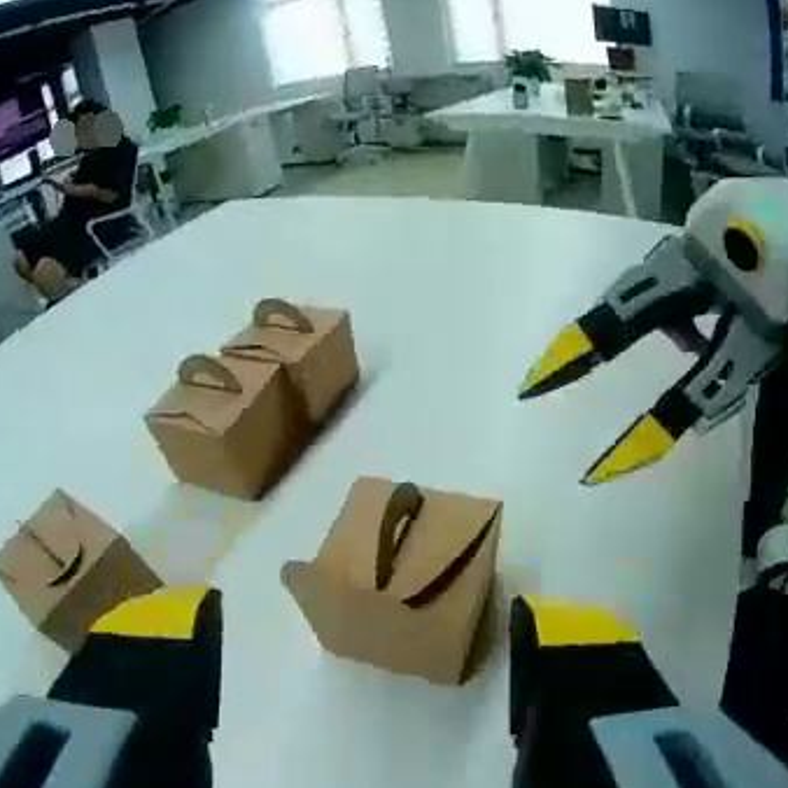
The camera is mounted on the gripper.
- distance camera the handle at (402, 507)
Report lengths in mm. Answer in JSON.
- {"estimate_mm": 263}
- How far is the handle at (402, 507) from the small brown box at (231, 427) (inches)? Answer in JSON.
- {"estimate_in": 6.8}
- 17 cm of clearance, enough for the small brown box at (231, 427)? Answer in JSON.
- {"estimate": true}
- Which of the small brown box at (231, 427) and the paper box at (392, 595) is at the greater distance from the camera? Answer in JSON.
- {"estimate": "small brown box"}
